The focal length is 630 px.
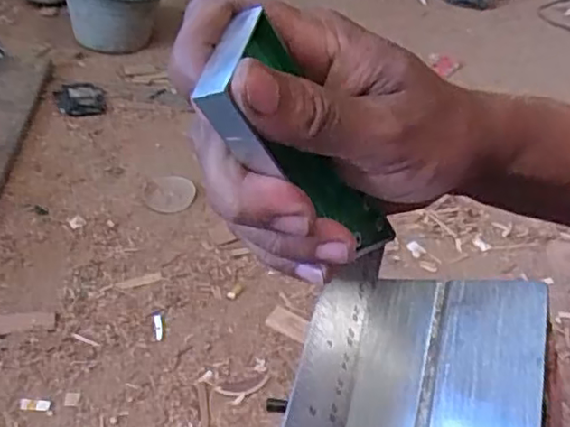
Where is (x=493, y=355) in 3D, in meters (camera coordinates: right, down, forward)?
(0.072, 0.049, 0.225)

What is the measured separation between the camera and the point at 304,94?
190 mm

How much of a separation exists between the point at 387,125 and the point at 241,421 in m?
0.589

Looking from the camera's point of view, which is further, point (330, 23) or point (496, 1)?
point (496, 1)

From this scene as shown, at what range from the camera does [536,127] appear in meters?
0.272

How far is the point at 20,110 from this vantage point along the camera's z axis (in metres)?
1.189

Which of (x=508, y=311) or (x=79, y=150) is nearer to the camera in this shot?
(x=508, y=311)

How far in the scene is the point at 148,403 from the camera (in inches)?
28.86

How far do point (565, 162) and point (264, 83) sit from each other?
0.168 m

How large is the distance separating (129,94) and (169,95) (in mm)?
83

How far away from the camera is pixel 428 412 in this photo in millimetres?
224

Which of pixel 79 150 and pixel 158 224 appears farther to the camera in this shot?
pixel 79 150

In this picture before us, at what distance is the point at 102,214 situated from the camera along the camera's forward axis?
3.238ft

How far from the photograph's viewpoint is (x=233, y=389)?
2.466ft

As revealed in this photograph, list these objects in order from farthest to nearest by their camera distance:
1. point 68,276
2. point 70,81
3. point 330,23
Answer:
1. point 70,81
2. point 68,276
3. point 330,23

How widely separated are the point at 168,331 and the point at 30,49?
0.915 m

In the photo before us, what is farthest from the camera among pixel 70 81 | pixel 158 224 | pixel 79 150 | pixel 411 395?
pixel 70 81

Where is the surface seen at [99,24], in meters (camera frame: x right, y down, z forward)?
(-0.436, -0.445, 1.450)

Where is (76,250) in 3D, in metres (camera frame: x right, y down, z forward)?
(-0.308, 0.055, 0.917)

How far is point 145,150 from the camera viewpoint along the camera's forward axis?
115.8cm

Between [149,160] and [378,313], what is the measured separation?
3.059ft

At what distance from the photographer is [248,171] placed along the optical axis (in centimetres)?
19.8

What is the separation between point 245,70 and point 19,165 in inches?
39.54
